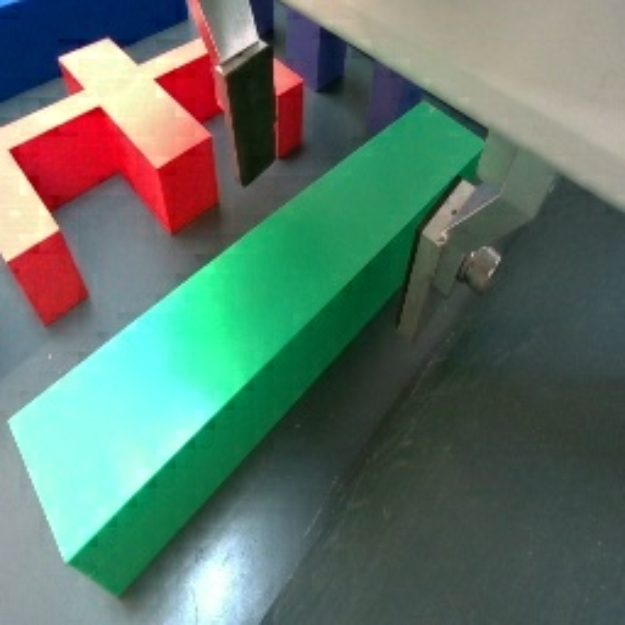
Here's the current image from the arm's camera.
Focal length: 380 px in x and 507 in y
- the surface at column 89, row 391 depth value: 0.11 metres
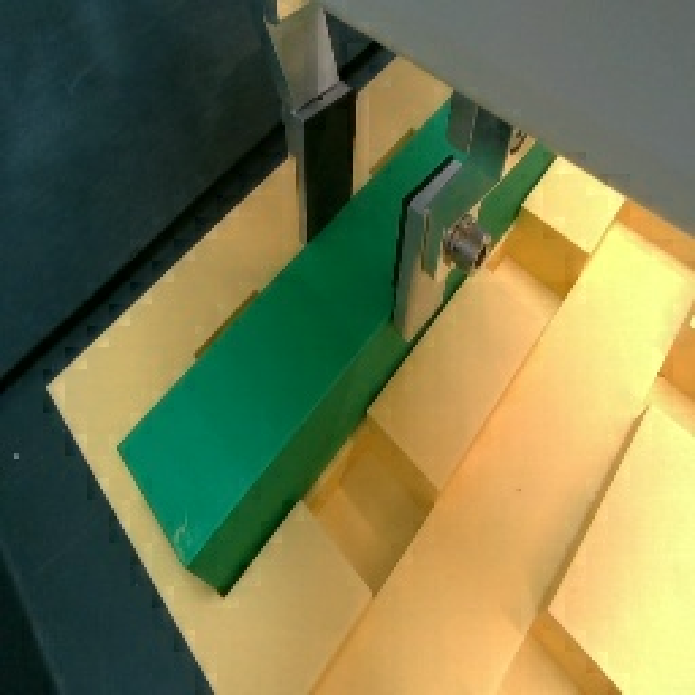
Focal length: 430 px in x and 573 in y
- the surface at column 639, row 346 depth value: 0.17 metres
